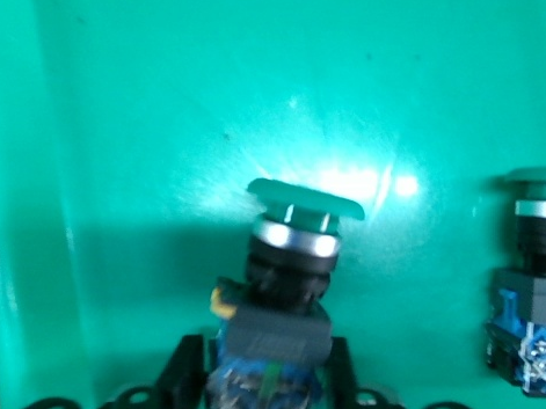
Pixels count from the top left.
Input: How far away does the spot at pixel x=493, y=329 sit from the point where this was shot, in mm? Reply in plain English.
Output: The estimated depth of the spot at pixel x=493, y=329 from the camera is 169 millimetres.
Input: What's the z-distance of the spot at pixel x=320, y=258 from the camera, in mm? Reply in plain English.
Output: From the lens, the spot at pixel x=320, y=258 is about 138 millimetres away.
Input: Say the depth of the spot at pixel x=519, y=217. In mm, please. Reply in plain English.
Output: The camera's distance to the spot at pixel x=519, y=217 comes out to 163 millimetres.
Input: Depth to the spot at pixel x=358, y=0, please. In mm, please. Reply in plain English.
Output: The camera is separated from the spot at pixel x=358, y=0 by 182 millimetres.
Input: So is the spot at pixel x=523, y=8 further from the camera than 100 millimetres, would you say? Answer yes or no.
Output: yes
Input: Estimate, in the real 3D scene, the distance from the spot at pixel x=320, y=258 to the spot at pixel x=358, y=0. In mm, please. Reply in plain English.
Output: A straight line from the spot at pixel x=320, y=258 to the spot at pixel x=358, y=0 would be 112 millimetres long.
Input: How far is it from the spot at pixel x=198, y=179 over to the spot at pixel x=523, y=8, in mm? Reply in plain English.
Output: The 3D distance between the spot at pixel x=198, y=179 and the spot at pixel x=523, y=8 comes to 152 millimetres.
